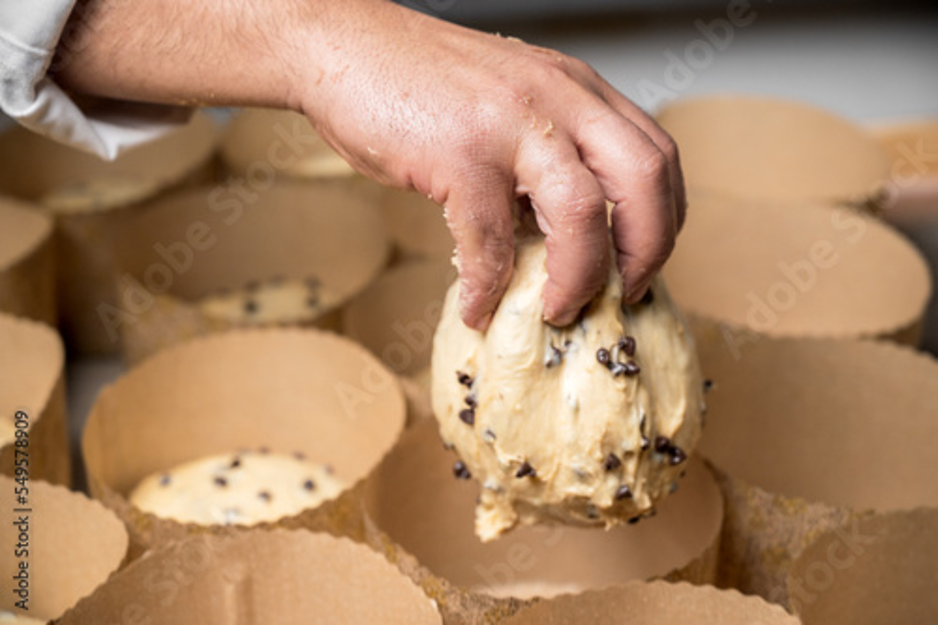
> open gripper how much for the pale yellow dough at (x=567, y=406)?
11.6 cm
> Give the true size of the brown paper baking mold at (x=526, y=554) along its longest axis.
17.8 cm
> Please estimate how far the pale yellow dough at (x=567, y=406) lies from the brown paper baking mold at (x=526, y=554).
21.1 cm
